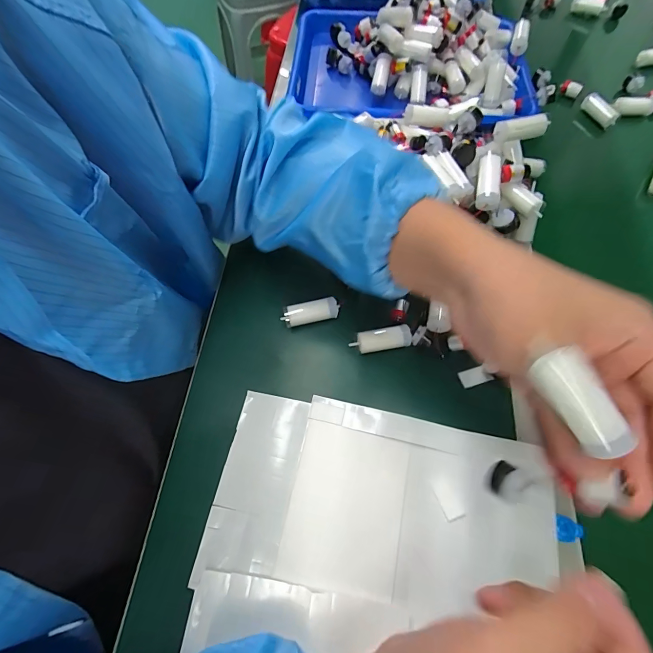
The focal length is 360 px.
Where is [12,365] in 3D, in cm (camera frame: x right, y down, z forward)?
(-15.1, 1.9, 17.4)

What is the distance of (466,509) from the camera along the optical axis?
288 mm

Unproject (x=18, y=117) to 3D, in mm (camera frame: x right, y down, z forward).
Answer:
(-135, -91, 159)

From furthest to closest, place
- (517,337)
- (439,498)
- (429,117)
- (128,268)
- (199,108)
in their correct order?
(429,117) → (439,498) → (199,108) → (128,268) → (517,337)

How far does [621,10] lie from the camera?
63.0cm

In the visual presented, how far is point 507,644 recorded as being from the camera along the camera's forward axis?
15.4cm

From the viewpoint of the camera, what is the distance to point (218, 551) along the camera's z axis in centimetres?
27.4

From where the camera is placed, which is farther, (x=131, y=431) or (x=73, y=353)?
(x=131, y=431)

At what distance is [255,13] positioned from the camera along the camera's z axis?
4.388 ft

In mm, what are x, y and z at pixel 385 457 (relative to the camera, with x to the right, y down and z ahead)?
(50, 110, 307)

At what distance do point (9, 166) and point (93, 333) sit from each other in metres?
0.096

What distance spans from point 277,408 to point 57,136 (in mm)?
237

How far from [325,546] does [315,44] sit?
73.9cm

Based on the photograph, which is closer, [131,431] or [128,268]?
[128,268]

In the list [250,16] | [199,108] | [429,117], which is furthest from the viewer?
[250,16]

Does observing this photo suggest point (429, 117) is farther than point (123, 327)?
Yes

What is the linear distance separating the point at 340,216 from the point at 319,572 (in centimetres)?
26.3

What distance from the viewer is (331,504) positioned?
295 mm

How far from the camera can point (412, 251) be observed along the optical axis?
0.778 feet

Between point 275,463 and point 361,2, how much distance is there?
27.80 inches

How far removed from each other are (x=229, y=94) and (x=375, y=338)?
225 millimetres

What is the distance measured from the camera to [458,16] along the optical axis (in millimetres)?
489

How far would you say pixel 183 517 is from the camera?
1.054 feet
